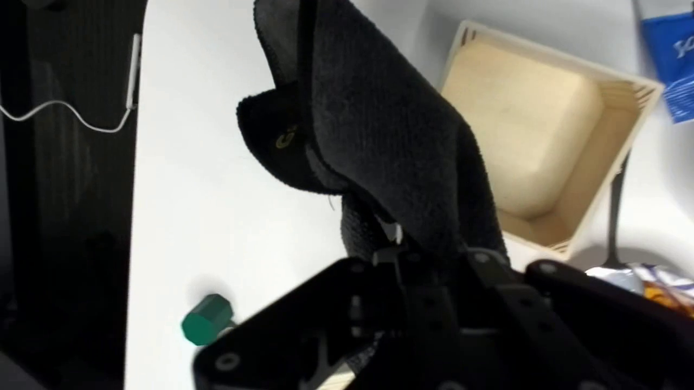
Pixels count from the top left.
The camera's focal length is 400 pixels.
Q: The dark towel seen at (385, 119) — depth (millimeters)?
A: approximately 152 mm
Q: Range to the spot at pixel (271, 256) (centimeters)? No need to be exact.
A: approximately 41 cm
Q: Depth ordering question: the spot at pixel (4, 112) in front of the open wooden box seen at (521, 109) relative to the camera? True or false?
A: false
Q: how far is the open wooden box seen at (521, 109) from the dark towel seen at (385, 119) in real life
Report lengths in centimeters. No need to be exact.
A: approximately 21 cm
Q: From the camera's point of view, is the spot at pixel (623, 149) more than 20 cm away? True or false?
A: true
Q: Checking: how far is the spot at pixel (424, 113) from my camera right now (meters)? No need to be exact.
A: approximately 0.15 m
